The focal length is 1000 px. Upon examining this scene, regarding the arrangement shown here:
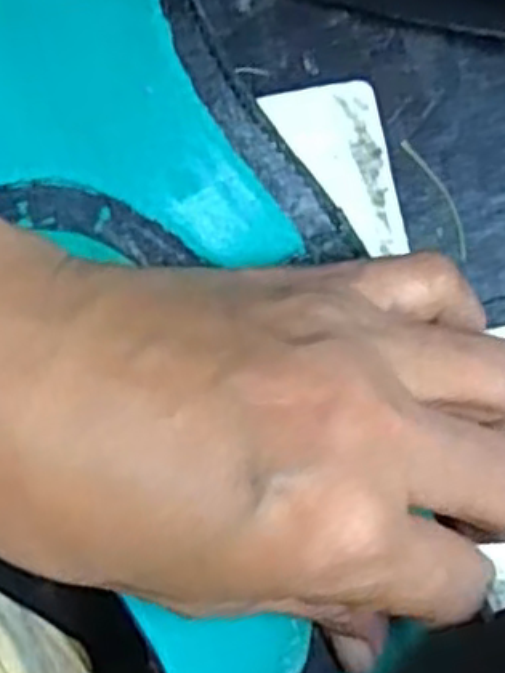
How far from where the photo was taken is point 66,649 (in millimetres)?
367

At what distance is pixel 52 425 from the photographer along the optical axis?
184mm

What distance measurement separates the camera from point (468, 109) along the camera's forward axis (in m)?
0.300

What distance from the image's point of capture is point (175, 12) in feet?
0.761

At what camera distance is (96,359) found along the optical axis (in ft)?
0.616

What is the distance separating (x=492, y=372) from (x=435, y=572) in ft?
0.141

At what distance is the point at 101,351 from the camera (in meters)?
0.189

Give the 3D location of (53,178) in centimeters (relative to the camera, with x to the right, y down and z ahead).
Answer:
(-4.5, -3.6, 23.4)

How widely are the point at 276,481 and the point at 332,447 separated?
0.45 inches

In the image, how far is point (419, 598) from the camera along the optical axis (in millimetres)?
192

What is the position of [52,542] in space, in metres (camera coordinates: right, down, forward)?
(-0.035, 0.037, 0.190)

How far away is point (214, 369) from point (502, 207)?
5.61 inches

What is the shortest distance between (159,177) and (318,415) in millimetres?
77

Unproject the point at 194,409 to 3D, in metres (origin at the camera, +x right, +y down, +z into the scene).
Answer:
(-0.010, 0.013, 0.184)

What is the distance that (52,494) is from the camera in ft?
0.608

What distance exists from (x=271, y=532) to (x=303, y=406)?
0.075 feet

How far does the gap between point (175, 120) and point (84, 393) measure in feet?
0.247

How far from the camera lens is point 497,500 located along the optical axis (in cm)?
19.8
